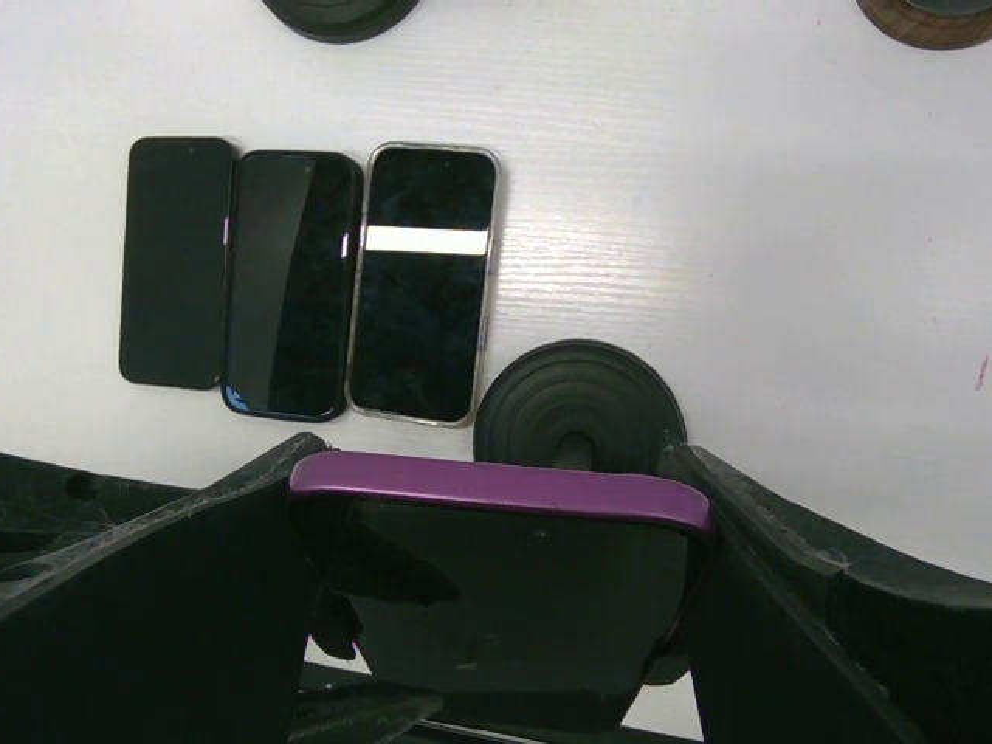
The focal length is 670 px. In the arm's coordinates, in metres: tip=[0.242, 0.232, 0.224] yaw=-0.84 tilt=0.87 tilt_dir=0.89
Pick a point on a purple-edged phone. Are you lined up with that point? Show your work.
Purple-edged phone: at (512, 574)
Spot straight below the gripper: (498, 450)
Offset right in the picture ≈ 0.009 m
Offset up in the picture ≈ -0.016 m
Picture right, in the arm's axes = (cos(yaw), sin(yaw)) = (cos(-0.84), sin(-0.84)) = (0.667, -0.745)
Picture up, in the arm's axes = (-sin(yaw), cos(yaw)) = (0.745, 0.667)
Move = offset right × picture right + offset up × picture up = 0.009 × (0.667, -0.745) + (-0.016) × (0.745, 0.667) = (-0.006, -0.017) m
Target = tip + move = (0.242, 0.232) + (-0.006, -0.017) = (0.236, 0.215) m
Distance to move = √((-0.006)² + (-0.017)²) = 0.018 m
Lined up (within 0.02 m)? 0.018 < 0.02, so yes
